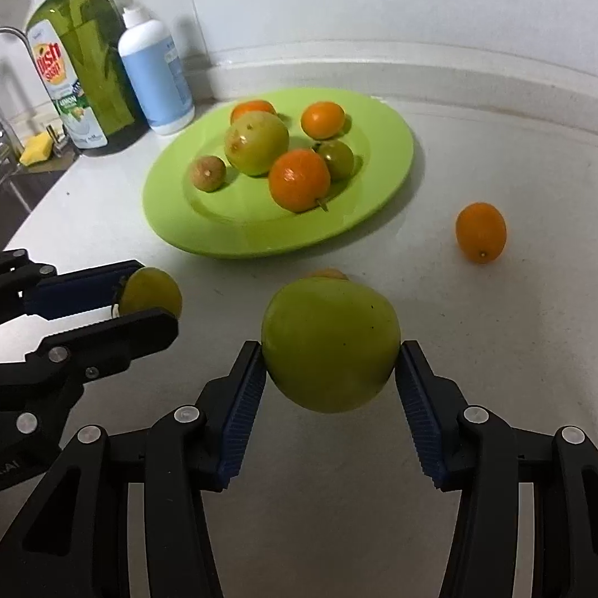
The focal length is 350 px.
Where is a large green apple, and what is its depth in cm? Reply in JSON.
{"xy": [330, 339], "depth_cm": 9.8}
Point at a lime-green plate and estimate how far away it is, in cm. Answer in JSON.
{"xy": [236, 221], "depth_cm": 23.1}
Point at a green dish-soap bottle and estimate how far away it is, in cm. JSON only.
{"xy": [75, 31], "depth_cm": 22.4}
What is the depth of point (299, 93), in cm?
32.0
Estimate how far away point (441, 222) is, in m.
0.218
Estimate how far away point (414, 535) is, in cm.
10.8
